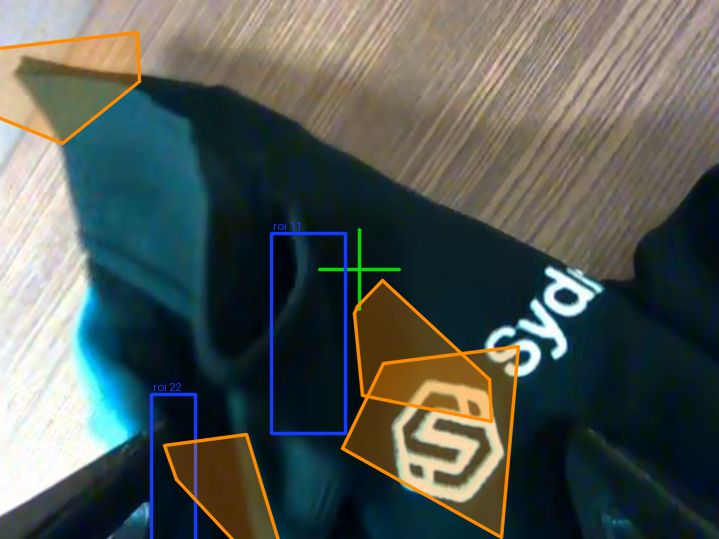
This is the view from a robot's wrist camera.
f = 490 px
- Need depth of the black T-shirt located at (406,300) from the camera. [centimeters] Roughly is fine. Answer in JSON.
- {"result_cm": 12}
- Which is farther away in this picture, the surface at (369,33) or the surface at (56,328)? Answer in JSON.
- {"result": "surface at (56,328)"}
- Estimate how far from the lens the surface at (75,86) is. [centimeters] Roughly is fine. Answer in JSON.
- {"result_cm": 18}
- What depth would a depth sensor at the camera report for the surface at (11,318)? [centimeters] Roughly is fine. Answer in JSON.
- {"result_cm": 23}
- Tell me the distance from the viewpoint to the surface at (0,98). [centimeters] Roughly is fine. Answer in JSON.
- {"result_cm": 26}
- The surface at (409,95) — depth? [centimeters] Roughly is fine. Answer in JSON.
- {"result_cm": 16}
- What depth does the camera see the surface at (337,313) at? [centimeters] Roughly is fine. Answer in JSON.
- {"result_cm": 12}
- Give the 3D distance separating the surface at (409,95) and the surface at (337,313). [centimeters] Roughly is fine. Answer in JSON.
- {"result_cm": 8}
